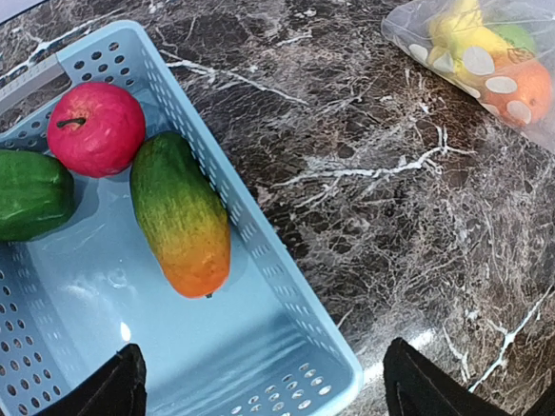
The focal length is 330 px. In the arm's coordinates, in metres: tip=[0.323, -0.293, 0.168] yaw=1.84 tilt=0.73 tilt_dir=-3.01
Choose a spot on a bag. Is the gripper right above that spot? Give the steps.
Bag: pixel (496, 35)
Going straight down, the gripper lands at: (241, 319)
Gap right in the image ≈ 0.209 m
Gap up in the image ≈ 0.209 m
Image right, in the arm's axes = (cos(yaw), sin(yaw)) = (cos(1.84), sin(1.84)) = (-0.266, 0.964)
Image up, in the arm's axes = (-sin(yaw), cos(yaw)) = (-0.964, -0.266)
Move = gap right · image right + gap up · image up = 0.209 · (-0.266, 0.964) + 0.209 · (-0.964, -0.266) = (-0.257, 0.146) m
Goal = tip + move = (0.323, -0.293) + (-0.257, 0.146) = (0.066, -0.147) m
Distance to move = √((-0.257)² + 0.146²) = 0.296 m
Lined up (within 0.02 m)? 0.296 ≥ 0.02, so no
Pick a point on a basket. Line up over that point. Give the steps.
Basket: pixel (53, 302)
Going straight down, the gripper lands at: (241, 319)
Gap right in the image ≈ -0.157 m
Gap up in the image ≈ 0.003 m
Image right, in the arm's axes = (cos(yaw), sin(yaw)) = (cos(1.84), sin(1.84)) = (-0.266, 0.964)
Image up, in the arm's axes = (-sin(yaw), cos(yaw)) = (-0.964, -0.266)
Move = gap right · image right + gap up · image up = -0.157 · (-0.266, 0.964) + 0.003 · (-0.964, -0.266) = (0.039, -0.152) m
Goal = tip + move = (0.323, -0.293) + (0.039, -0.152) = (0.362, -0.445) m
Distance to move = √(0.039² + (-0.152)²) = 0.157 m
Lined up before the move (within 0.02 m)? 0.157 ≥ 0.02, so no
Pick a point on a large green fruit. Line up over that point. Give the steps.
Large green fruit: pixel (181, 215)
Going straight down, the gripper lands at: (241, 319)
Gap right in the image ≈ -0.040 m
Gap up in the image ≈ 0.068 m
Image right, in the arm's axes = (cos(yaw), sin(yaw)) = (cos(1.84), sin(1.84)) = (-0.266, 0.964)
Image up, in the arm's axes = (-sin(yaw), cos(yaw)) = (-0.964, -0.266)
Move = gap right · image right + gap up · image up = -0.040 · (-0.266, 0.964) + 0.068 · (-0.964, -0.266) = (-0.055, -0.057) m
Goal = tip + move = (0.323, -0.293) + (-0.055, -0.057) = (0.268, -0.350) m
Distance to move = √((-0.055)² + (-0.057)²) = 0.079 m
Lined up before the move (within 0.02 m)? 0.079 ≥ 0.02, so no
